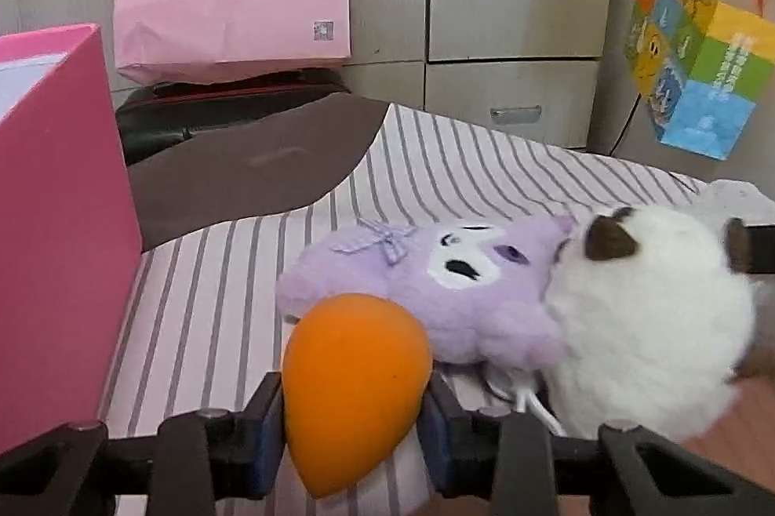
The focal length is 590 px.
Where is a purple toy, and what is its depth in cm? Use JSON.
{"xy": [474, 281], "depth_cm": 19.2}
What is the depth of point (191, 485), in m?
0.08
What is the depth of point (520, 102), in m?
1.01
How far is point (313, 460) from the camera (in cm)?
13.2
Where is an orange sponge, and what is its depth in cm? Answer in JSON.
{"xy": [356, 369], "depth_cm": 13.4}
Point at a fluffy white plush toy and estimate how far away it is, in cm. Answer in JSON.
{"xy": [648, 295], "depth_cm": 15.5}
